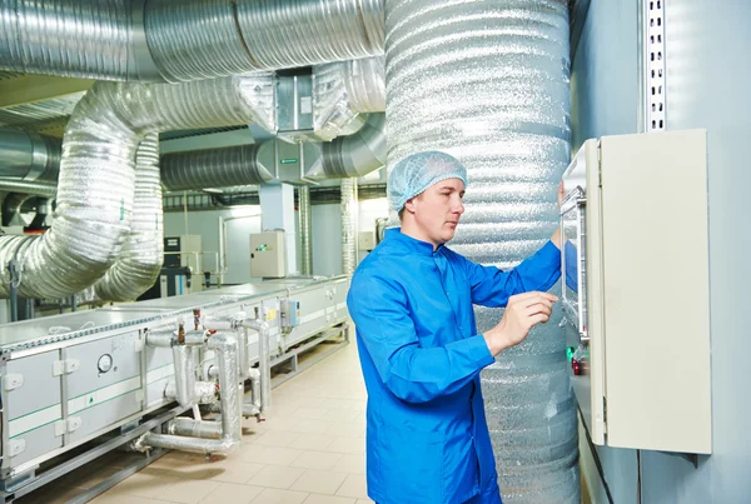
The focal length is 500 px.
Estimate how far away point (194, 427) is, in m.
2.898
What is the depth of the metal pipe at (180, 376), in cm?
273.8
